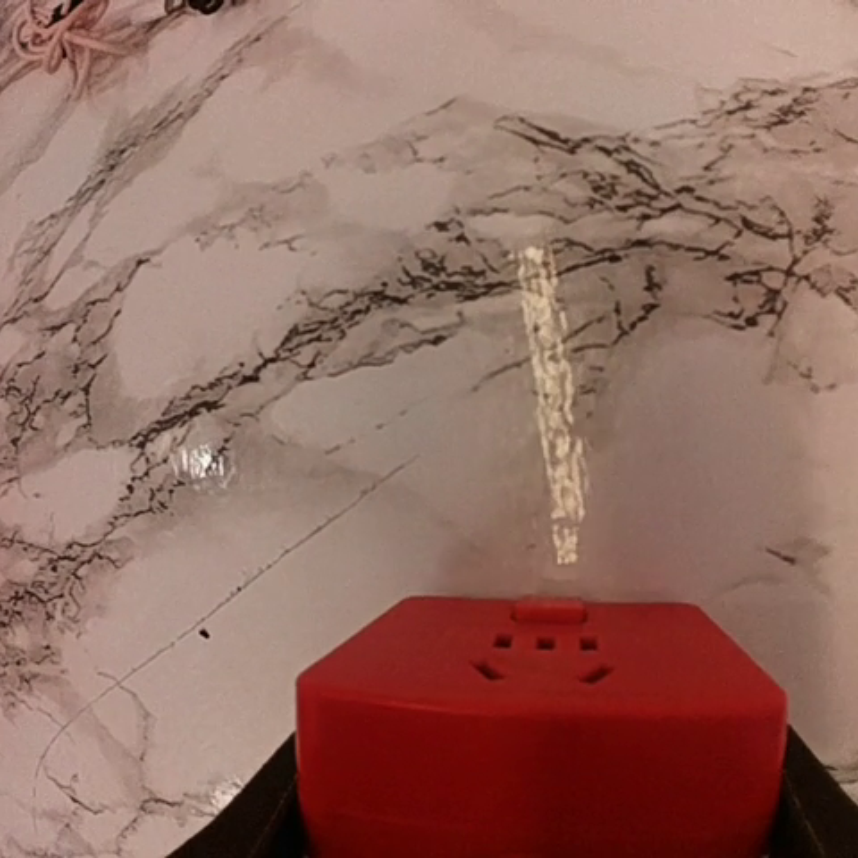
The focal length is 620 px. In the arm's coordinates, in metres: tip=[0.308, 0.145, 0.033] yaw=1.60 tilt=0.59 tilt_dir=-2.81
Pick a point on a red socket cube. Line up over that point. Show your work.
Red socket cube: pixel (538, 715)
Spot straight below the gripper: (513, 737)
Offset right in the picture: about 0.009 m
Offset up in the picture: about 0.017 m
Picture right, in the arm's axes = (cos(yaw), sin(yaw)) = (cos(1.60), sin(1.60)) = (-0.029, 1.000)
Picture up, in the arm's axes = (-sin(yaw), cos(yaw)) = (-1.000, -0.029)
Move = offset right * picture right + offset up * picture up = 0.009 * (-0.029, 1.000) + 0.017 * (-1.000, -0.029) = (-0.017, 0.009) m
New position = tip + move = (0.308, 0.145) + (-0.017, 0.009) = (0.291, 0.154) m
Length of the move = sqrt((-0.017)^2 + 0.009^2) = 0.019 m
Lined up before moving (within 0.02 m)? 0.019 < 0.02, so yes
